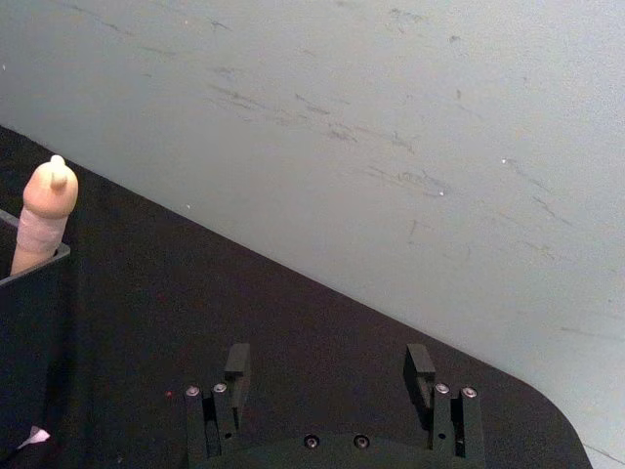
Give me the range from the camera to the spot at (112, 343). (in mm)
300 mm.
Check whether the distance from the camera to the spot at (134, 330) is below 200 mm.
No.
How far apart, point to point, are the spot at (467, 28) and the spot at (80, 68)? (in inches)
16.7 in.
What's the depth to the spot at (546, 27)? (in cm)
31.2 cm.
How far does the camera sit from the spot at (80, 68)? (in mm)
450 mm.
